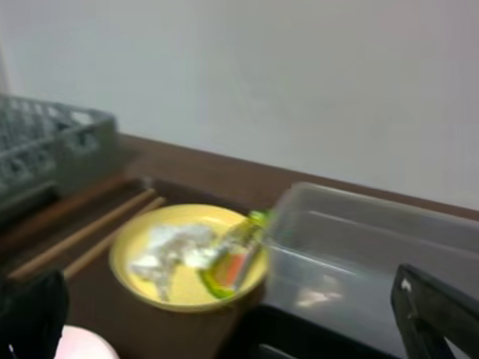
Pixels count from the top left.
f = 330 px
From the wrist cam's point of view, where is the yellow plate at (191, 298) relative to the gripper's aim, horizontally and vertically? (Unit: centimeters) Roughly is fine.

3 cm to the left / 19 cm down

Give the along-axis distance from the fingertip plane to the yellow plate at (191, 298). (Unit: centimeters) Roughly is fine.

19 cm

